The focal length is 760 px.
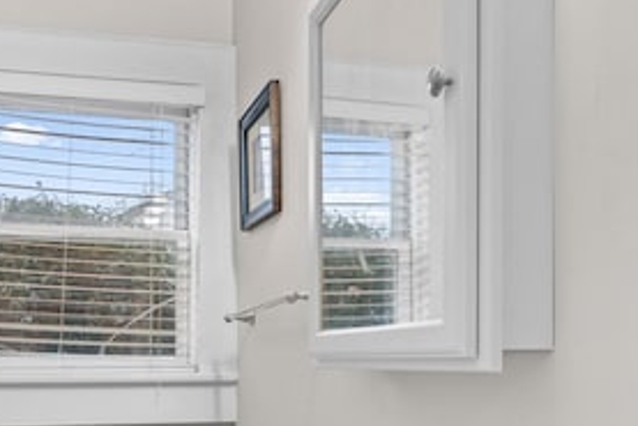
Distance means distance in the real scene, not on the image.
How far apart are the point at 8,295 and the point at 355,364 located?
1244 mm

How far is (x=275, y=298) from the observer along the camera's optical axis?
1803mm

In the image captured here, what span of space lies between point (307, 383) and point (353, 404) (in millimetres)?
251

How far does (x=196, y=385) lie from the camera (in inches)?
82.5

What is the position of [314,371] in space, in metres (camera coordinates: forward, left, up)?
(1.55, 0.01, -0.33)

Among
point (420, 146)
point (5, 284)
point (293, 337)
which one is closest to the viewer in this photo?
point (420, 146)

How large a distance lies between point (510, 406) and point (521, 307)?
142 millimetres

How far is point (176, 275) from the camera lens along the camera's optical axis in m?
2.18

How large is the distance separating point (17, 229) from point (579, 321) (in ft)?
5.36

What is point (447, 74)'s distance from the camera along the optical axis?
3.19 feet

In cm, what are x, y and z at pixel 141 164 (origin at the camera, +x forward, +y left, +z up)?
(220, 52, 14)

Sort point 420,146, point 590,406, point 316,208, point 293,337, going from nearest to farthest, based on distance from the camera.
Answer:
point 590,406 → point 420,146 → point 316,208 → point 293,337

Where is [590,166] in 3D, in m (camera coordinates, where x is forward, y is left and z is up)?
(0.84, -0.27, 0.04)

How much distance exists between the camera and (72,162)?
2124 mm

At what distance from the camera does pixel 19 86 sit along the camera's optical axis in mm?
2065

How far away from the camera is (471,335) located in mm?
891

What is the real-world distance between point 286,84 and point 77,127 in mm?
706

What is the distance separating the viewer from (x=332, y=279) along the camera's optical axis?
4.34 feet

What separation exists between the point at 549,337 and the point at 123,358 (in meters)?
1.48

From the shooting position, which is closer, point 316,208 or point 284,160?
point 316,208

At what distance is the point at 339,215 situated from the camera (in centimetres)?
132

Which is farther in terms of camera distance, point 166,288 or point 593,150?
point 166,288

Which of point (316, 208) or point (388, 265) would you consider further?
point (316, 208)
